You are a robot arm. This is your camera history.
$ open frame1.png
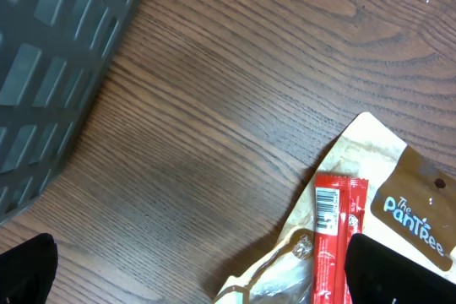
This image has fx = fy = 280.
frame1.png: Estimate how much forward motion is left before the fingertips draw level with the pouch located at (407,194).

0.095m

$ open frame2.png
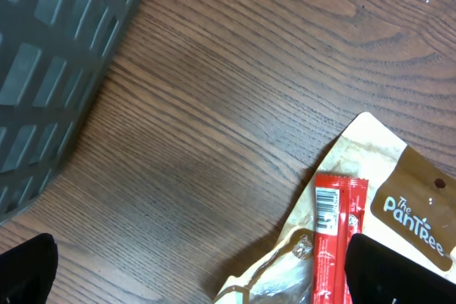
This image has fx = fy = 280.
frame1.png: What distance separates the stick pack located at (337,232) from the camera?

0.193m

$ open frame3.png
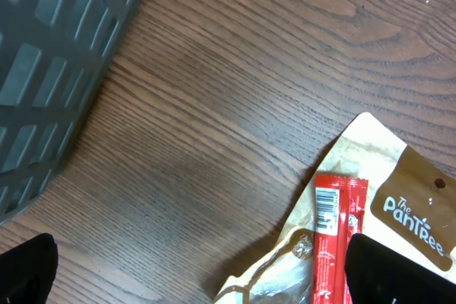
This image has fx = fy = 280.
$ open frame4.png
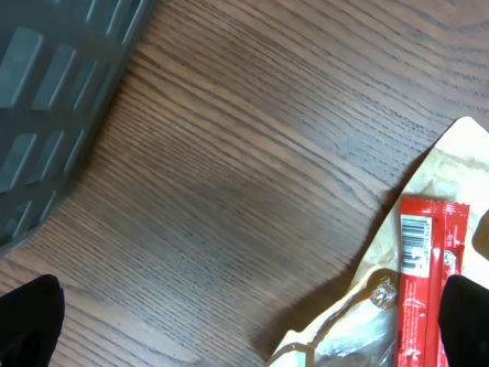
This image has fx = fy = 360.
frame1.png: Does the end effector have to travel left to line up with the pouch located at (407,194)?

nope

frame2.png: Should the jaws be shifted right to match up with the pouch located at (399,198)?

yep

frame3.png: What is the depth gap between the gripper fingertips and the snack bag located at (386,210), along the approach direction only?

0.087m

